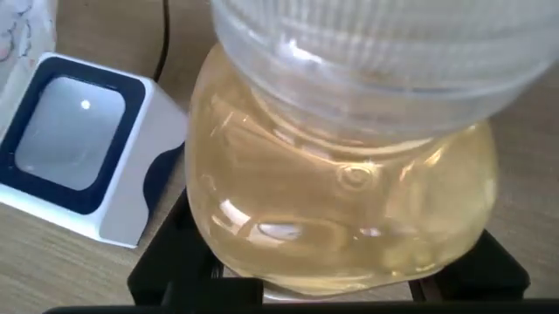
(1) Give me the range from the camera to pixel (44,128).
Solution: Approx. 0.19 m
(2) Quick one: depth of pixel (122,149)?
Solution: Approx. 0.18 m
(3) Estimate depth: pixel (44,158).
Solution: Approx. 0.18 m
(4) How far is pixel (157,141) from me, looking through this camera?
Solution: Approx. 0.20 m
